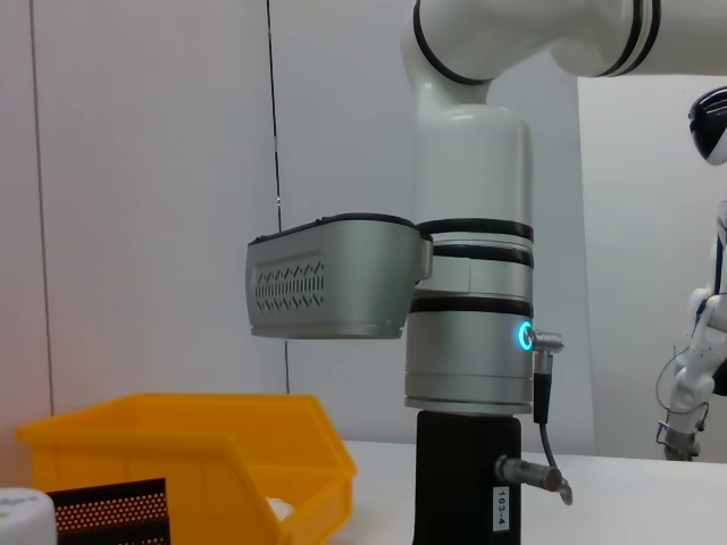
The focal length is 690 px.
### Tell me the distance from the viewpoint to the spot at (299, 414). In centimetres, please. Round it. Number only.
58

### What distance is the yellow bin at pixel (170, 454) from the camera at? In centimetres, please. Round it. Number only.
47

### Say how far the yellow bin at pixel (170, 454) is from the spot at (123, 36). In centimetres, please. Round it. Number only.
45

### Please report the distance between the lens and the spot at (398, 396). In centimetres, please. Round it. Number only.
91

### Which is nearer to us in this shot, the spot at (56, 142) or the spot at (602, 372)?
spot at (56, 142)

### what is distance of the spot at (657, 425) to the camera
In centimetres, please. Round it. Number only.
229

